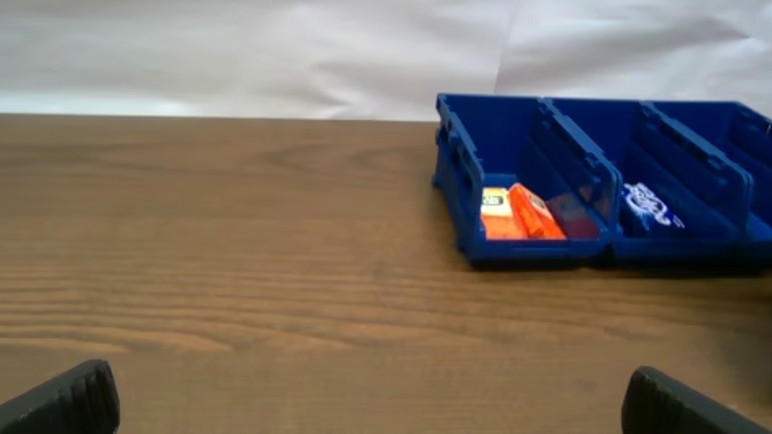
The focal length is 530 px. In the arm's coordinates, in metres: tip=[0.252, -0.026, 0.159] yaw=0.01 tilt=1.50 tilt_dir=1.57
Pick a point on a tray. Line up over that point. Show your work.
Tray: pixel (709, 242)
Spot straight below the gripper: below the image
Gap right in the image ≈ 0.254 m
Gap up in the image ≈ 0.270 m
Image right, in the arm's axes = (cos(yaw), sin(yaw)) = (cos(0.01), sin(0.01)) = (1.000, 0.010)
Image up, in the arm's axes = (-sin(yaw), cos(yaw)) = (-0.010, 1.000)
Move = gap right × image right + gap up × image up = 0.254 × (1.000, 0.010) + 0.270 × (-0.010, 1.000) = (0.251, 0.273) m
Target = tip + move = (0.252, -0.026) + (0.251, 0.273) = (0.503, 0.247) m
Length of the move = √(0.251² + 0.273²) = 0.371 m
Lined up already (within 0.02 m)? 0.371 ≥ 0.02, so no
